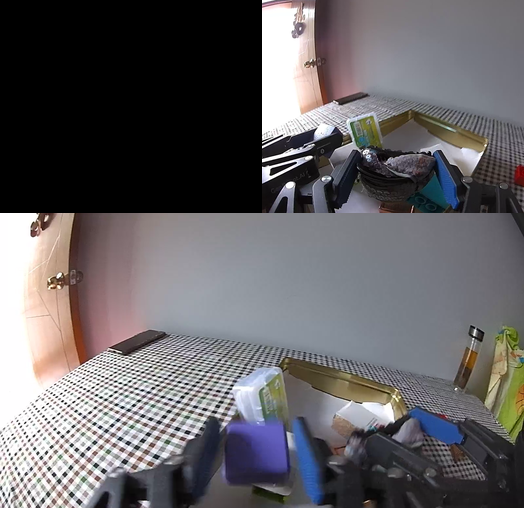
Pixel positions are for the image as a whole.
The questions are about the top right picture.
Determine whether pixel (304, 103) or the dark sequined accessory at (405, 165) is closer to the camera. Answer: The dark sequined accessory at (405, 165).
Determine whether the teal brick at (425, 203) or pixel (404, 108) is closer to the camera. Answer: The teal brick at (425, 203).
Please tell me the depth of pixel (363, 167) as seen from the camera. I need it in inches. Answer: 3.8 in.
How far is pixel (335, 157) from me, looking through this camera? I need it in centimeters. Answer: 16.1 cm.
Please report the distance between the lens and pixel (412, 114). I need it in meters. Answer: 0.312 m.
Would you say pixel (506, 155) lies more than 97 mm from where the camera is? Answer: Yes.
